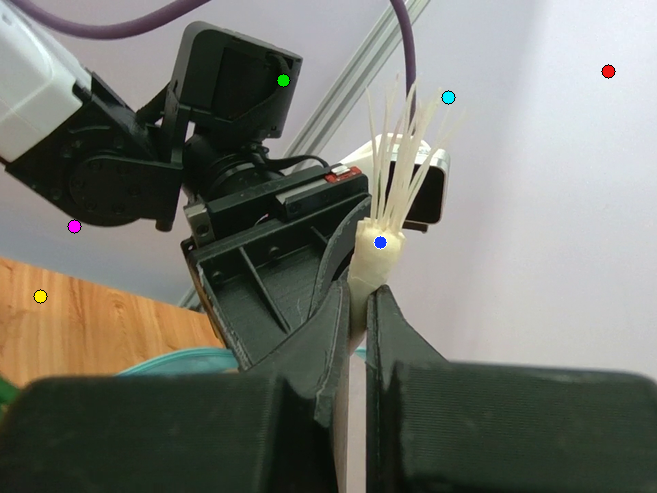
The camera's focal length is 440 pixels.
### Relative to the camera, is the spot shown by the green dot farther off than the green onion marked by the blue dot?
Yes

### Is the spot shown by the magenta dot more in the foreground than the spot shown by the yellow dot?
No

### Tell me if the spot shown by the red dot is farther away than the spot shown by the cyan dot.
No

